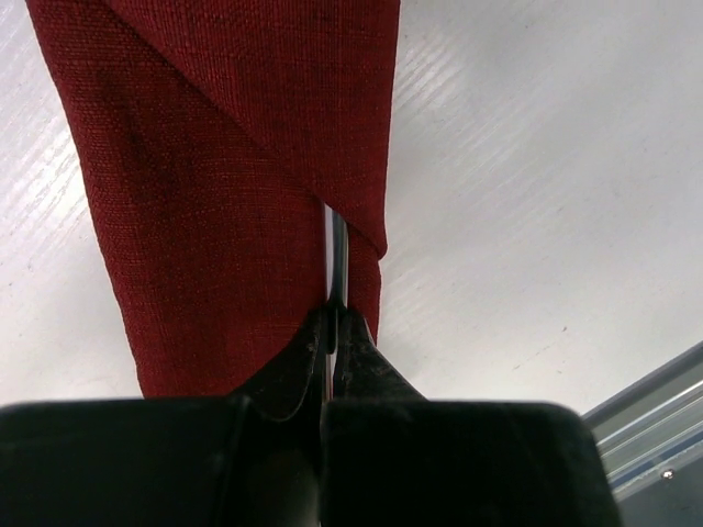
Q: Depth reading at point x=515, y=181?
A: 6.2 in
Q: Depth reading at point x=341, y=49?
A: 4.6 in
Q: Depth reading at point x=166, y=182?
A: 5.0 in
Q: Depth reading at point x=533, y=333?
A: 8.2 in
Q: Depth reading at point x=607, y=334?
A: 8.6 in
